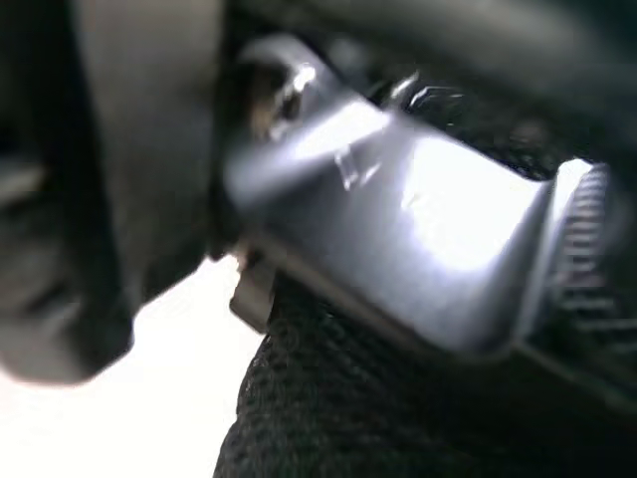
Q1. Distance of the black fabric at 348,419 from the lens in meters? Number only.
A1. 0.057

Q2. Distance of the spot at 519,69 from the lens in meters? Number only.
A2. 0.052

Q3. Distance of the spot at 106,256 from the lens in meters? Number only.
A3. 0.086

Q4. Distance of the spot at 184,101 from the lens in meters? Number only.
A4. 0.072

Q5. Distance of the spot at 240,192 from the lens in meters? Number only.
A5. 0.075

